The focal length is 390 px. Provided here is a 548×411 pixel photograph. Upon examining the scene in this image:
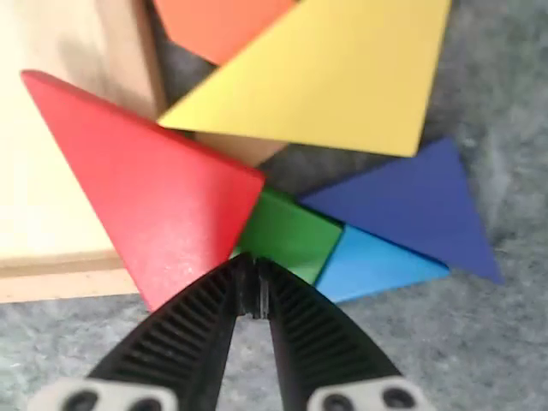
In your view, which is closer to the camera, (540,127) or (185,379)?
(185,379)

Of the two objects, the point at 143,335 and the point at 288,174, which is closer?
the point at 143,335

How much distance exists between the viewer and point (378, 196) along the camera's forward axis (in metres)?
0.123

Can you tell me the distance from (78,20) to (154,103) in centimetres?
3.2

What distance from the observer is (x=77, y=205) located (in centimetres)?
13.8

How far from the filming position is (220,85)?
0.372 feet

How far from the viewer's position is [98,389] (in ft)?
0.236

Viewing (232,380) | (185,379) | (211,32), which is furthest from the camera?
(232,380)

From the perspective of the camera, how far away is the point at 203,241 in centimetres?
12.4

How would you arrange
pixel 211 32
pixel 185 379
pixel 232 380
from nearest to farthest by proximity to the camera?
1. pixel 185 379
2. pixel 211 32
3. pixel 232 380

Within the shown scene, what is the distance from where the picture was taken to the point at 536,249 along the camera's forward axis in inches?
5.01

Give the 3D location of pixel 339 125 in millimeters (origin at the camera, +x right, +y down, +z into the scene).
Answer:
(21, -22, 115)

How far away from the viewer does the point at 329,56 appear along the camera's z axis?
0.358 ft

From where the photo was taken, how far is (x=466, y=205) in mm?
120

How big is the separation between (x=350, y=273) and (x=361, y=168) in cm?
3.6

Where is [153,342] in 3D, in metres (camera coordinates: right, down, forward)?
(-0.027, 0.033, 0.091)

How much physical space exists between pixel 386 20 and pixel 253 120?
0.045 metres

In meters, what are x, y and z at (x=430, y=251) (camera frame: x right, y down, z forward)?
(0.052, 0.016, 0.126)

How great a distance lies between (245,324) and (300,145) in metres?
0.073

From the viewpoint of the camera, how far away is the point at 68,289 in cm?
14.4

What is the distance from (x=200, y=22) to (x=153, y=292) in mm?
87

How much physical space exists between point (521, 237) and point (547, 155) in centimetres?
2.7
